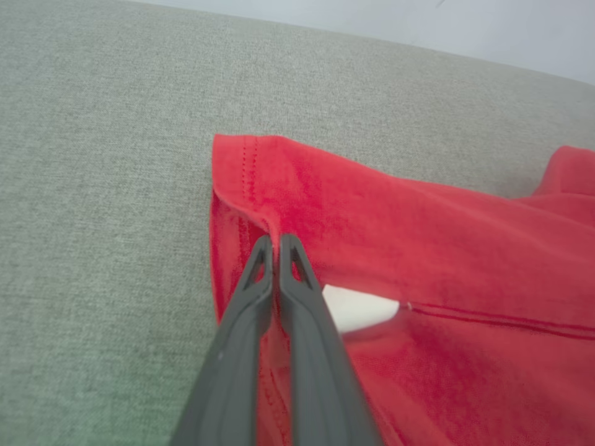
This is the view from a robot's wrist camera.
Calculate the distance from the surface at (566,79) to the surface at (571,177). No need to be exact.
Roughly 25 centimeters in a straight line.

I want to know how far the surface at (514,80) is from the camera. No need to be exact.
The surface at (514,80) sits about 28 centimeters away.

How far would I have to move to get from the surface at (49,44) to the surface at (453,108) in a straight line? No need to be exact.
About 28 centimeters, straight-line.

